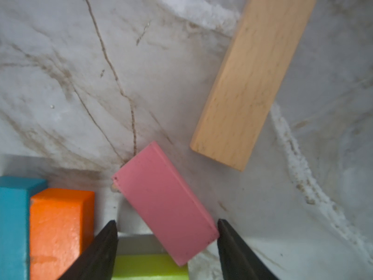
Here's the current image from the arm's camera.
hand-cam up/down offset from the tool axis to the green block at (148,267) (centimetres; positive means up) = -1.4
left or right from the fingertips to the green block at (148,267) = left
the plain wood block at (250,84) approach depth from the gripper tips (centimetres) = 1.9
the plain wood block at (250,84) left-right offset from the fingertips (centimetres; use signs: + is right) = 4.0
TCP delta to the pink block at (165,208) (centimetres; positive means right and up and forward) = (-0.2, 2.1, -0.4)
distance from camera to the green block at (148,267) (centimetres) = 9.1
